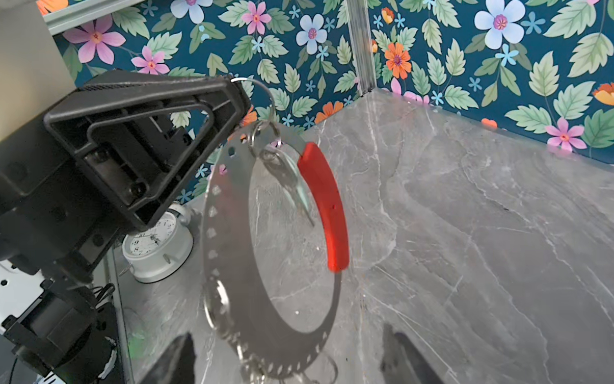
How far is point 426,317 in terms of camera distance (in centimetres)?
44.4

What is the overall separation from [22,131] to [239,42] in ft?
2.23

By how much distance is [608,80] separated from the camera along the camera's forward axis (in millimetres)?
512

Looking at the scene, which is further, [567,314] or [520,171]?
[520,171]

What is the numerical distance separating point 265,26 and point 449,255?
0.58 meters

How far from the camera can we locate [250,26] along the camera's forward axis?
73.6cm

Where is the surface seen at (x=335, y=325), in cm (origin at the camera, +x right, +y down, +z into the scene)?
(3.6, 15.7, 46.5)

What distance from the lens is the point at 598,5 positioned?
47.3 centimetres

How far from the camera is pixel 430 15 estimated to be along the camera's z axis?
69.4 cm

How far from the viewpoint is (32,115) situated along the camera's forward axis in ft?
0.48

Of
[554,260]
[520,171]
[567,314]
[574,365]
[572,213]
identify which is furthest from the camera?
[520,171]

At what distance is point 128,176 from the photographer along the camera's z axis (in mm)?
156

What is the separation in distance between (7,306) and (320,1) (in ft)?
2.58

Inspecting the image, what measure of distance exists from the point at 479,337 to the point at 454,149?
344mm

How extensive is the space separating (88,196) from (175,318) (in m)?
0.43

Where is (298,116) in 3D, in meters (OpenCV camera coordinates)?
(-0.021, -0.194, 0.904)

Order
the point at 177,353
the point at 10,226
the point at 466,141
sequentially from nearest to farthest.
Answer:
the point at 177,353, the point at 10,226, the point at 466,141

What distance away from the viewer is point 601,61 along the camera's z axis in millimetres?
505

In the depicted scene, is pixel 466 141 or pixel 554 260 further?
pixel 466 141

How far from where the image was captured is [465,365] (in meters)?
0.40

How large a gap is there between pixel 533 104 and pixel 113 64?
30.55 inches

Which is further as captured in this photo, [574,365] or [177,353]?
[574,365]

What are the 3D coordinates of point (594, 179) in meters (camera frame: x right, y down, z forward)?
(0.425, -0.021, 0.537)
